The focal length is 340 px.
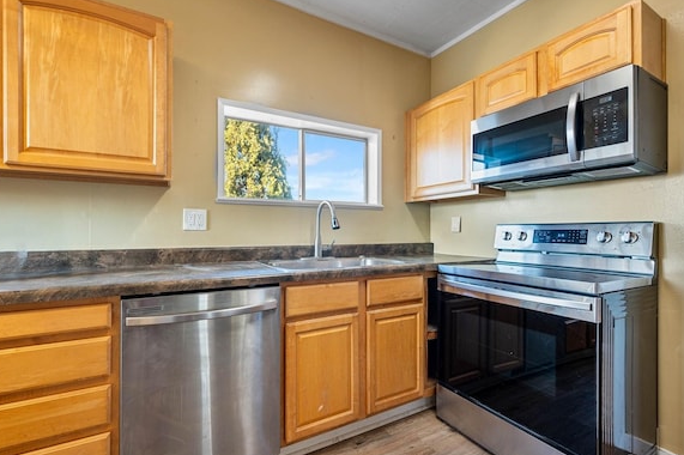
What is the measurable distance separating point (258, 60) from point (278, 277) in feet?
4.91

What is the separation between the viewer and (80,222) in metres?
1.69

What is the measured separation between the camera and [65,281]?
1250 mm

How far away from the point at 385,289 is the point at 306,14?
196 centimetres

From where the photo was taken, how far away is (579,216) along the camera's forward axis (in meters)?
1.99

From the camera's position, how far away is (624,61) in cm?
159

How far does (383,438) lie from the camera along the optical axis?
6.10 feet

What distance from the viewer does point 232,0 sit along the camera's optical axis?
6.97 ft

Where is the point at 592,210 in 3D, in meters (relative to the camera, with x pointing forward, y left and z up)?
(1.94, -1.36, 0.09)

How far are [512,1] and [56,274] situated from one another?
312 cm

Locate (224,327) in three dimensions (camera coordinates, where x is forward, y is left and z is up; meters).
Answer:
(1.42, 0.50, -0.42)

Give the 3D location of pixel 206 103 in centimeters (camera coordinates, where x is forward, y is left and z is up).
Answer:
(204, 82, 75)

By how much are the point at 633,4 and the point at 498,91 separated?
2.22 feet

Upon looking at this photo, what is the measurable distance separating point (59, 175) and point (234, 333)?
1.08 meters

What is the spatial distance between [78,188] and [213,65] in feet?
3.40

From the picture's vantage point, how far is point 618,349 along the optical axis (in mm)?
1428

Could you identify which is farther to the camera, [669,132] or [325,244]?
[325,244]

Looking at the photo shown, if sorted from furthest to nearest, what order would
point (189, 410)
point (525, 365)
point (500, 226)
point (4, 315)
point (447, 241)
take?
1. point (447, 241)
2. point (500, 226)
3. point (525, 365)
4. point (189, 410)
5. point (4, 315)

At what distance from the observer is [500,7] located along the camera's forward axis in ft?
8.05

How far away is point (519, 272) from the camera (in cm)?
170

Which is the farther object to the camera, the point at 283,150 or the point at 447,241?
the point at 447,241

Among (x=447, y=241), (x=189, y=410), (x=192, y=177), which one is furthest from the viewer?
(x=447, y=241)

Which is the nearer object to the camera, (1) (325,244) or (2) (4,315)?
(2) (4,315)
